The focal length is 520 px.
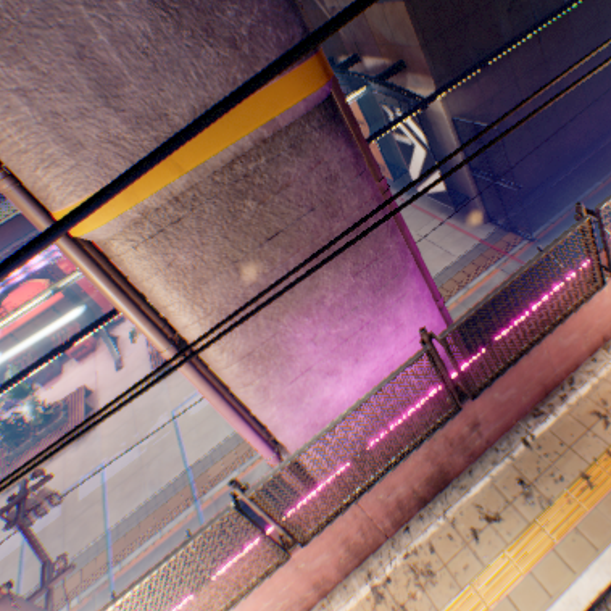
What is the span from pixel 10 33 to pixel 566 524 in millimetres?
7323

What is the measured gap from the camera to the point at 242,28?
5.00 m

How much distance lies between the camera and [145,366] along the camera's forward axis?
2475 centimetres

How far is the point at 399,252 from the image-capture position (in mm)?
7026

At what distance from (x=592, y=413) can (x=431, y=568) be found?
109 inches

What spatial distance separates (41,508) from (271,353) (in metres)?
7.13

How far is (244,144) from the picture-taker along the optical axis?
5568mm

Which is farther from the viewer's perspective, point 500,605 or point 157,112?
point 500,605

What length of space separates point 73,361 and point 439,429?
25.8m

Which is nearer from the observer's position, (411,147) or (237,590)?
(237,590)

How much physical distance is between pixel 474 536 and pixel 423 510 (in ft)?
2.40

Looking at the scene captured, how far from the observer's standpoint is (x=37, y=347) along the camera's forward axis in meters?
27.3

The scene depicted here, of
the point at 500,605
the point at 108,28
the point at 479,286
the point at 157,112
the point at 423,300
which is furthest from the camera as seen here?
the point at 479,286

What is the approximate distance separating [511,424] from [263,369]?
3390 mm

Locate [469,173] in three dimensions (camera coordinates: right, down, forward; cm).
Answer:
(624, -502, 1836)

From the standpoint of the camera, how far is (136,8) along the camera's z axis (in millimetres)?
4657

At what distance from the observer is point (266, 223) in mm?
6109

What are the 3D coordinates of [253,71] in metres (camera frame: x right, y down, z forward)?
(-0.52, -2.44, 5.23)

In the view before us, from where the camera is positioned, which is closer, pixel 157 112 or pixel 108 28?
pixel 108 28

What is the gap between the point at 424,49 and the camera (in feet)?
51.1

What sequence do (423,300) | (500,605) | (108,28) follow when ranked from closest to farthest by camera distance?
(108,28) → (500,605) → (423,300)

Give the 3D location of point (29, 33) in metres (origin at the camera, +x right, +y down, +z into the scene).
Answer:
(-2.31, -2.34, 4.51)

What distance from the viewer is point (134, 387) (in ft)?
13.4
